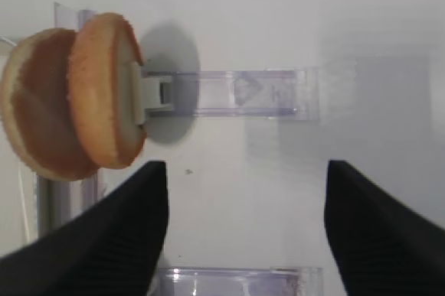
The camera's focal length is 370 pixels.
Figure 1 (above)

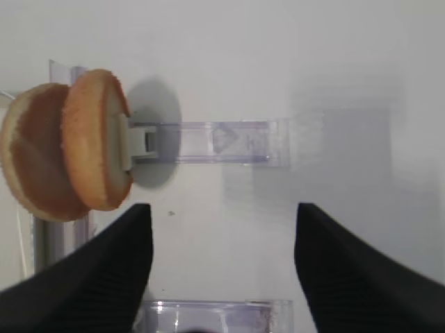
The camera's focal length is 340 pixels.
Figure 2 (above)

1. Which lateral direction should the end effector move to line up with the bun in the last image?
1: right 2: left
2
